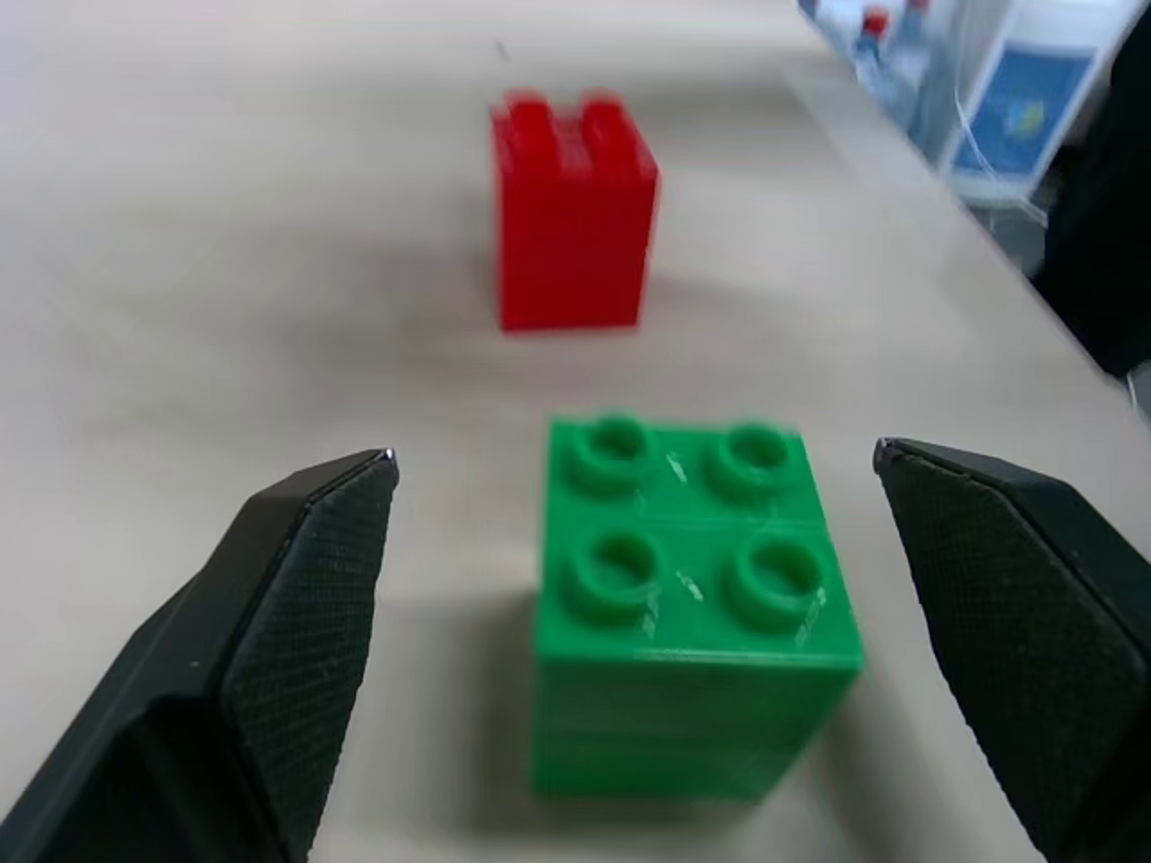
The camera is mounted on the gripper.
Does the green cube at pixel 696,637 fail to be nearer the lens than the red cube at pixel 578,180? No
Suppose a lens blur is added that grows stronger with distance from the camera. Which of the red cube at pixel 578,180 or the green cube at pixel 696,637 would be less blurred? The green cube
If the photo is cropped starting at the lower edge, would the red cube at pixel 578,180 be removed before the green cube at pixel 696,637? No
